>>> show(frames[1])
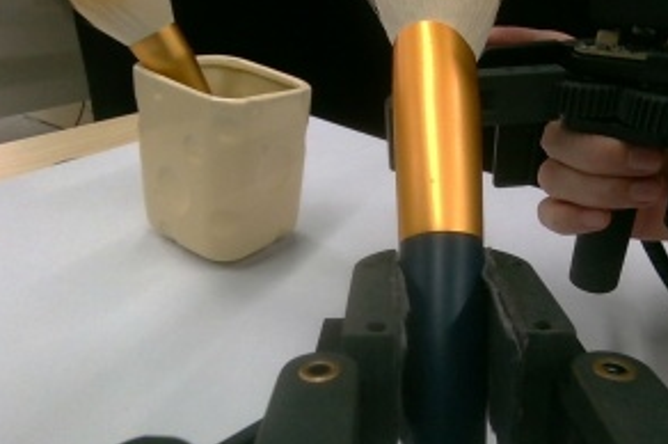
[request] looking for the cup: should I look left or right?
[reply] Left.
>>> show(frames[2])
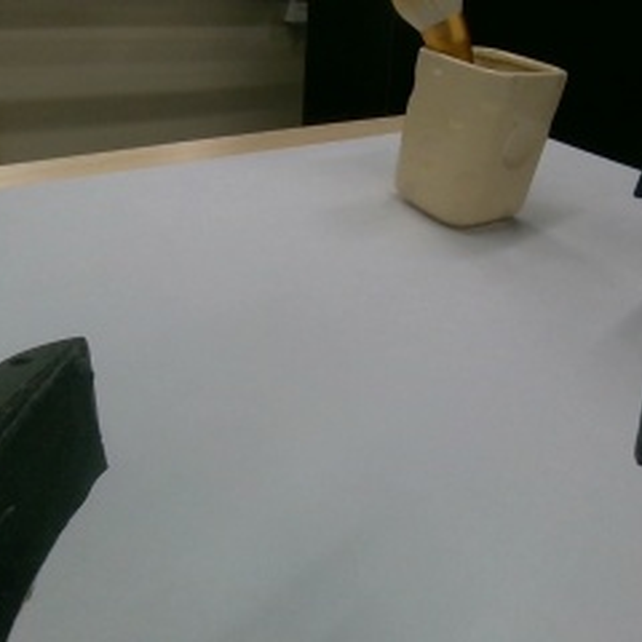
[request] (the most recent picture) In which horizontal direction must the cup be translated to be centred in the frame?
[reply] Left.
